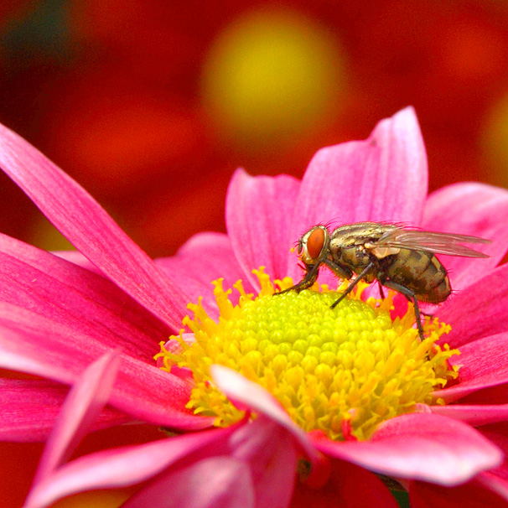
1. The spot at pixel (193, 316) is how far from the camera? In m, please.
0.062 m.
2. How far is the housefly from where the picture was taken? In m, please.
0.061 m.
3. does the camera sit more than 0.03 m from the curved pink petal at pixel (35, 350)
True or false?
True.
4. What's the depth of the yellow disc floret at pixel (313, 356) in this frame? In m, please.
0.056 m.
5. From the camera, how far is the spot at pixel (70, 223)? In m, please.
0.057 m.
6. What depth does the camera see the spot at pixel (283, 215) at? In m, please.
0.069 m.
